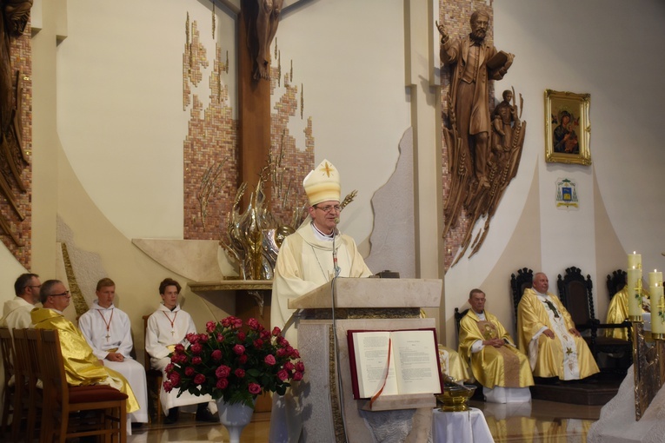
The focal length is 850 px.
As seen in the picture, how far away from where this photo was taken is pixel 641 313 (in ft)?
13.5

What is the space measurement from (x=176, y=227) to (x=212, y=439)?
2.68 m

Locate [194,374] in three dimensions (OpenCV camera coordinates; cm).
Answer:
(-71, 79, 436)

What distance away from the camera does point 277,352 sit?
14.3 ft

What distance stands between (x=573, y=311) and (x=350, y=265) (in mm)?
6168

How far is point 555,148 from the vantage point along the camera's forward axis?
10.9 metres

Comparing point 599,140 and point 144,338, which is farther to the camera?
point 599,140

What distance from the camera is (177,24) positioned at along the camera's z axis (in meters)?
9.10

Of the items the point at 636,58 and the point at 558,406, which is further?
the point at 636,58

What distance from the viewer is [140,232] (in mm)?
8680

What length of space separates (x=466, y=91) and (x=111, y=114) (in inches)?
166

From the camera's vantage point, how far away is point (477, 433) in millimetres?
4918

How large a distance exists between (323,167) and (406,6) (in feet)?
18.5

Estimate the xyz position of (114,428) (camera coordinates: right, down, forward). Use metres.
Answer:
(-1.58, 1.50, 6.17)

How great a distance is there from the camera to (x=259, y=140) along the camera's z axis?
920 cm

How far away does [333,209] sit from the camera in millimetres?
5227

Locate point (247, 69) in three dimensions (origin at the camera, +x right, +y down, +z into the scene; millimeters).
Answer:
(-921, -1640, 9203)

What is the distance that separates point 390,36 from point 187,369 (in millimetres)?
6746

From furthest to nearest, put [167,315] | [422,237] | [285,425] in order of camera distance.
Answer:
[422,237] → [167,315] → [285,425]

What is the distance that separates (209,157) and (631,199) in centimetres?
583

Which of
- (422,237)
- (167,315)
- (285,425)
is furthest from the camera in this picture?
(422,237)

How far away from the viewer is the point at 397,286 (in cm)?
432
